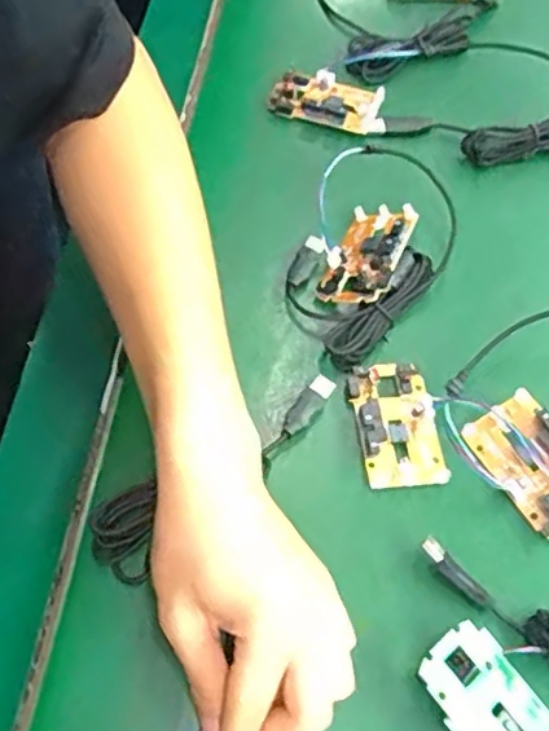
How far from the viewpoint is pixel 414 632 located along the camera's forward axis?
37.4cm

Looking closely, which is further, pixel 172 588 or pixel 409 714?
pixel 409 714

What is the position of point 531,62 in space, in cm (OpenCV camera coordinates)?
(19.2, -22.6, 59.0)

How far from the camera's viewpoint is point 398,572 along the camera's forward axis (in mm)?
392

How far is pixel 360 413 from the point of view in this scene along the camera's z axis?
42.7 cm

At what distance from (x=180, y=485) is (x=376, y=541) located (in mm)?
131

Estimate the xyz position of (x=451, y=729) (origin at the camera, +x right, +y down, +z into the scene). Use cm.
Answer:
(8.2, 17.0, 33.3)

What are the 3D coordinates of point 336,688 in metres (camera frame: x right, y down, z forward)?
(0.028, 0.147, 0.323)

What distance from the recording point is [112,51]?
0.38 metres

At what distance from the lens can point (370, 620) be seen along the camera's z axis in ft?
1.24

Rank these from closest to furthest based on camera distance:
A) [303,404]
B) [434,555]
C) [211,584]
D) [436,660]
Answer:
[211,584]
[436,660]
[434,555]
[303,404]

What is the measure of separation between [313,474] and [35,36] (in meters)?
0.26

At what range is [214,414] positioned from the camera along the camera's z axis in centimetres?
35.0

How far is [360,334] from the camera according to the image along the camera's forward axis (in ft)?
1.50

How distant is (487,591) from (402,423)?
104 mm

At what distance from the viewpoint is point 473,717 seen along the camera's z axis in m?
0.34

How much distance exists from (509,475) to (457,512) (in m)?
0.04

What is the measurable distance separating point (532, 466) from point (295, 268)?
18.7 cm

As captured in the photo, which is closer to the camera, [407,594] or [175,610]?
[175,610]

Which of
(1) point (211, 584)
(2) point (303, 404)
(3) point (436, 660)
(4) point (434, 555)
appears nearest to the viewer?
(1) point (211, 584)

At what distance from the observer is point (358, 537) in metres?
0.40

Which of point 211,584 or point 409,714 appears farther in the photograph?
point 409,714

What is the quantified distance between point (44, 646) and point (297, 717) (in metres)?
0.13
